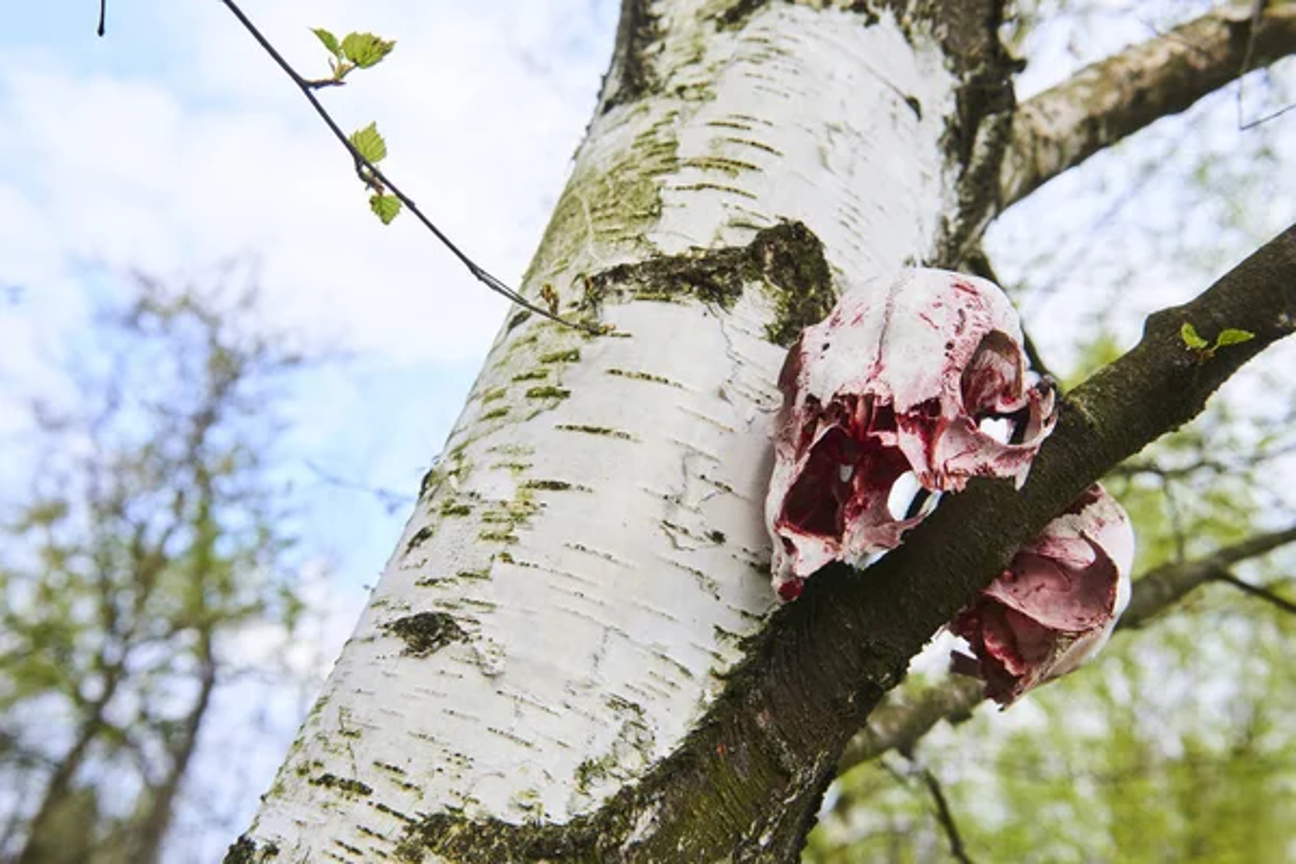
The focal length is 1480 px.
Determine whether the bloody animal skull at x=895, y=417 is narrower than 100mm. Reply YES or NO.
YES

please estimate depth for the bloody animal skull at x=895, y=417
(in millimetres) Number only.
409

